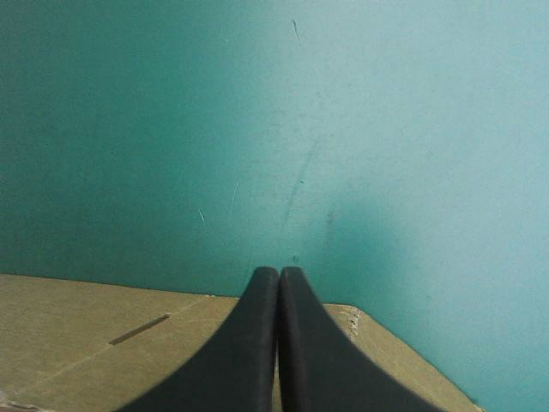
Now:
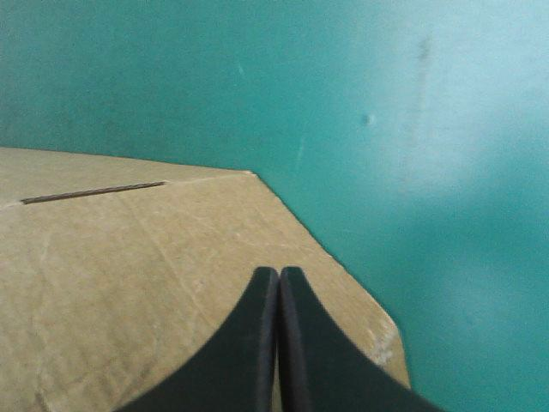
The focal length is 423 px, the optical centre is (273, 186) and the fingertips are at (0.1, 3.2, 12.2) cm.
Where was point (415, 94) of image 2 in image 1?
[326, 244]
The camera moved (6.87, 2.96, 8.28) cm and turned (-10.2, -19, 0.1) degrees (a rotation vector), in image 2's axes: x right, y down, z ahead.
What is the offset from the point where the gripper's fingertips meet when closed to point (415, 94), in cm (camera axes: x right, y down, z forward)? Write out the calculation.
Same point in image 1: (326, 244)
Lens distortion: small
Without the rotation = (326, 244) rotated by (10.2, 19, -0.1) degrees = (480, 169)
Parallax in y = 169 - 94 = 75 px
Pixels from centre = 169 - 186 = -17 px
Depth = (focal length * move down - pixels from centre * move ahead) / parallax = (423 * 2.96 - (-17) * 8.28) / 75 = (1252.08 - (-140.76)) / 75 = 1392.84 / 75 = 18.6 cm
Right of the camera = (x - centre x) * depth / focal length = (415 - 273) * 18.6 / 423 = 6.2 cm
Down from the camera = (y - centre y) * depth / focal length = (94 - 186) * 18.6 / 423 = -4.0 cm
From the fingertips = (right, down, depth) - fingertips = (6.2, -4.0, 18.6) - (0.1, 3.2, 12.2) = (6.1, -7.2, 6.4) cm
Between the fingers? no
